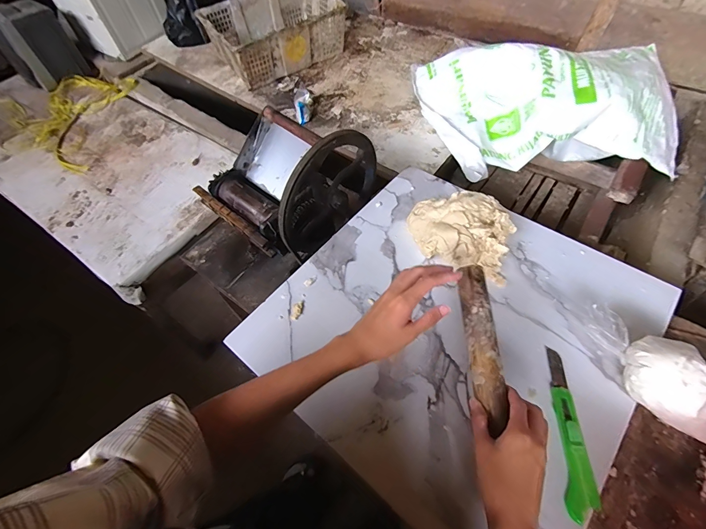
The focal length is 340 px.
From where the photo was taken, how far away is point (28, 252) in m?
1.547

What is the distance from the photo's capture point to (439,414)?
0.446 metres

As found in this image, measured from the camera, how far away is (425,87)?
3.436 ft

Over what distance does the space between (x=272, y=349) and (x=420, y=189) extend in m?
0.410

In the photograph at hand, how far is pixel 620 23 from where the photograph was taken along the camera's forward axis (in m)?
1.128

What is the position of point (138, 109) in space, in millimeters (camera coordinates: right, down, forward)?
(-821, -592, 1308)

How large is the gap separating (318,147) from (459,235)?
0.270 m

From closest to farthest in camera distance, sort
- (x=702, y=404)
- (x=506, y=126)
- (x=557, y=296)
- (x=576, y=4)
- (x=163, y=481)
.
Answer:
(x=163, y=481), (x=702, y=404), (x=557, y=296), (x=506, y=126), (x=576, y=4)

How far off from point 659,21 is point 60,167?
6.509 feet

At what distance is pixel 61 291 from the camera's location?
160.7 cm

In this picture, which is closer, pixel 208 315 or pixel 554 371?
pixel 554 371

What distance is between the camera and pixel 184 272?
3.384 feet

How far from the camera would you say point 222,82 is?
4.305 feet

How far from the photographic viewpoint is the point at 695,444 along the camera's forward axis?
41.7 centimetres

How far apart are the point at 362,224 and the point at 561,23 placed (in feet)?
3.940

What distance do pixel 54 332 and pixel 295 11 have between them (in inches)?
74.71

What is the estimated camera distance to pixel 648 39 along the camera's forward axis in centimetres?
112.1

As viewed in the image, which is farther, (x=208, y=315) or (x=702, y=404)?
(x=208, y=315)

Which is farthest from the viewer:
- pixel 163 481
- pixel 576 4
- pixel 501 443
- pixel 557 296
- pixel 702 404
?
pixel 576 4

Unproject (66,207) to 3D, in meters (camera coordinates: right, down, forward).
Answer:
(-0.867, -0.171, 1.036)

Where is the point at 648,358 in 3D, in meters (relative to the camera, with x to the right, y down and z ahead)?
(0.350, 0.111, 0.405)

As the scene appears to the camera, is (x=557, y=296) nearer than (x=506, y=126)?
Yes

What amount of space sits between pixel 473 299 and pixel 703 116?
1215 millimetres
